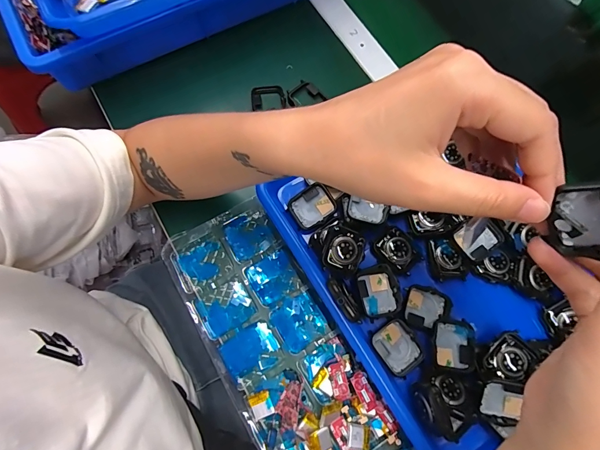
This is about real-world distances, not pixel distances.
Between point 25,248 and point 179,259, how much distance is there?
13.0cm

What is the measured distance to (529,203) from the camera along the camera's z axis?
153 millimetres

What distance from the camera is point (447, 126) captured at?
0.464ft

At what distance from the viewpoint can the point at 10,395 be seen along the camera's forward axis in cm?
19.3

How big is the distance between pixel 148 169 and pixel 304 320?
0.629ft

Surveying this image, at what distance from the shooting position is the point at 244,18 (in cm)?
43.7

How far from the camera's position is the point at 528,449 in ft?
0.544

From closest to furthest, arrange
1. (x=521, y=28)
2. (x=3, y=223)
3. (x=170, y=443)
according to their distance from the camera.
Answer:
(x=3, y=223), (x=170, y=443), (x=521, y=28)

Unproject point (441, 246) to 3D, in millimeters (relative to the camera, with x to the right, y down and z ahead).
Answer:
(136, 20, 334)

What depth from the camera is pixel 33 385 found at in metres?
0.204

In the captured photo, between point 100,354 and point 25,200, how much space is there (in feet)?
0.401

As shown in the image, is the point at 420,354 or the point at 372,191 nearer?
the point at 372,191

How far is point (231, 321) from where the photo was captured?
330mm

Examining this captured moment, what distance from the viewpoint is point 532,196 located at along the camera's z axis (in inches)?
5.98

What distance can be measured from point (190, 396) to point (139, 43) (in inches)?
16.42

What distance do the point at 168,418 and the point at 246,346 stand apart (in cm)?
8.9

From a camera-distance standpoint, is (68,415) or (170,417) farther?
(170,417)

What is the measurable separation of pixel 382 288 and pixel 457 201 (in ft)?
0.600

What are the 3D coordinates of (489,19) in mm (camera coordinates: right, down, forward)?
(844, -914, 1551)

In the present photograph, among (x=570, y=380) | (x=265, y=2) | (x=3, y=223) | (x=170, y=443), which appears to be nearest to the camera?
(x=570, y=380)

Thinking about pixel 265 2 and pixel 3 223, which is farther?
pixel 265 2

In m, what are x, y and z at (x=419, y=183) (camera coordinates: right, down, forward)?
(0.051, -0.018, 0.149)

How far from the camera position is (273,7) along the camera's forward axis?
0.447 meters
